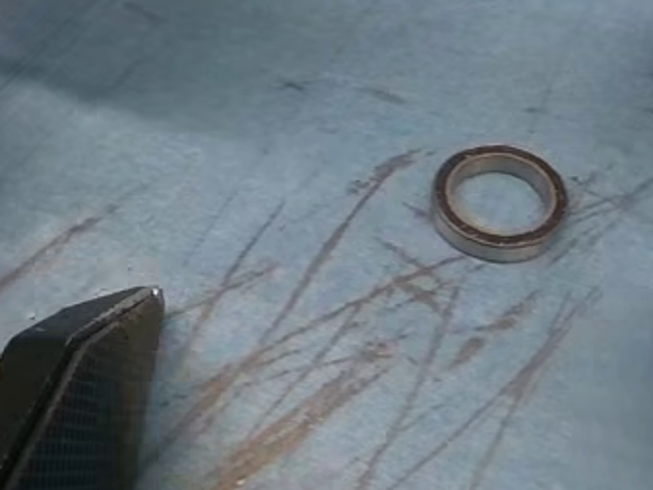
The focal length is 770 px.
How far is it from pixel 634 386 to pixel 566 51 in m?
0.069

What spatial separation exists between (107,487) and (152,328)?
0.081 ft

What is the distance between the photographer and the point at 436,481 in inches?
3.72

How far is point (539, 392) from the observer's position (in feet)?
0.330

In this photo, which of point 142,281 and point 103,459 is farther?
point 142,281

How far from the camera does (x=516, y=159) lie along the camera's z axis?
0.397ft

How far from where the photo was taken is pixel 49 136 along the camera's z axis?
13.2 centimetres

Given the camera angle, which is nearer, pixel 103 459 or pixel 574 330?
pixel 103 459

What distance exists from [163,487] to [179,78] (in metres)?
0.076

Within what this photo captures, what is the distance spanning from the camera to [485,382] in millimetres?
102

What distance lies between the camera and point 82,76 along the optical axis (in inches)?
5.58

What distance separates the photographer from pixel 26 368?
2.97 inches

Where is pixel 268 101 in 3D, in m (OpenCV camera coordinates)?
(-0.010, -0.026, 0.136)

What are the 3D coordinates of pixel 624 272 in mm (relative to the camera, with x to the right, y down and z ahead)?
(44, 4, 111)

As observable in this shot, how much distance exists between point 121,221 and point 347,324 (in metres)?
0.040

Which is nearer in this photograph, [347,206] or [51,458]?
[51,458]

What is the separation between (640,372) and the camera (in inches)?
4.01
